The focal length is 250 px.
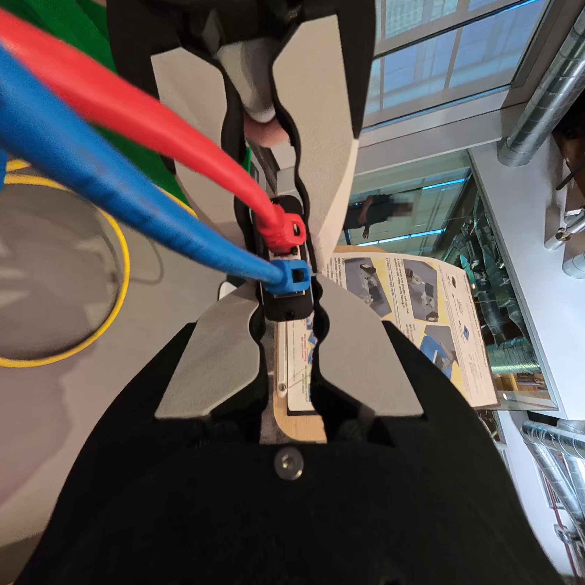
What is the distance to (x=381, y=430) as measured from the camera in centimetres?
6.1

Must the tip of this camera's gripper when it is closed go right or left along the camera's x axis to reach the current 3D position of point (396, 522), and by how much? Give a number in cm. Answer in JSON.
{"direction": "right", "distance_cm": 2.0}

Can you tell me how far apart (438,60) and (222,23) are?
139.71 inches

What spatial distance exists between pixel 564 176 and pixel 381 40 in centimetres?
229.4

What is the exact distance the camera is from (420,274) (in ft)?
1.599

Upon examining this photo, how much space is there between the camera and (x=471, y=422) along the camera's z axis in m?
0.062

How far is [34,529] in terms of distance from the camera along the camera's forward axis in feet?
0.662

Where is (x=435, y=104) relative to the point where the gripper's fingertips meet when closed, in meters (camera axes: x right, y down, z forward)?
(1.648, -2.163, 2.686)

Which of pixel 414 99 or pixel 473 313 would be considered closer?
pixel 473 313

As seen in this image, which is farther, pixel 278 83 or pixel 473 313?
pixel 473 313

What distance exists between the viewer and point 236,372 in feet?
0.244

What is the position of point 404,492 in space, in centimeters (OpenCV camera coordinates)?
(2.1, 3.8, 4.6)

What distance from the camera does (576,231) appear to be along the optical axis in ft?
6.757

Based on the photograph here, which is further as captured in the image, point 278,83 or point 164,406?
point 278,83

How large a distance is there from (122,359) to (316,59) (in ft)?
1.087

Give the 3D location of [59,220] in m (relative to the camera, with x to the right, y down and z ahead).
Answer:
(-0.233, -0.072, 0.245)

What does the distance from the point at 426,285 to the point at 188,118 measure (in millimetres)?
495

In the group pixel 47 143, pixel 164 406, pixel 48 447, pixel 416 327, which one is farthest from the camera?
pixel 416 327

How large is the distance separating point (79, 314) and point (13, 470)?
0.433 ft

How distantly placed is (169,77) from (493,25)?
143.35 inches

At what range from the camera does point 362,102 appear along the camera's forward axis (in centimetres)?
9.2

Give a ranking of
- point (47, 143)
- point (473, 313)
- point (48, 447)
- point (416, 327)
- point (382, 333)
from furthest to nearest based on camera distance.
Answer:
point (473, 313)
point (416, 327)
point (48, 447)
point (382, 333)
point (47, 143)

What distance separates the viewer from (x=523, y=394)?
2.667m

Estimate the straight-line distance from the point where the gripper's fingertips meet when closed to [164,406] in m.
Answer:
0.094

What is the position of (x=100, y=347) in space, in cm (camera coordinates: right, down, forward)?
(-20.9, 6.0, 26.8)

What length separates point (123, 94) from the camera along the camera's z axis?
0.031 meters

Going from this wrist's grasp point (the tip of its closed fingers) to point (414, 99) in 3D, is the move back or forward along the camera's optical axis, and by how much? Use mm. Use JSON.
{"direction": "forward", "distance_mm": 2640}
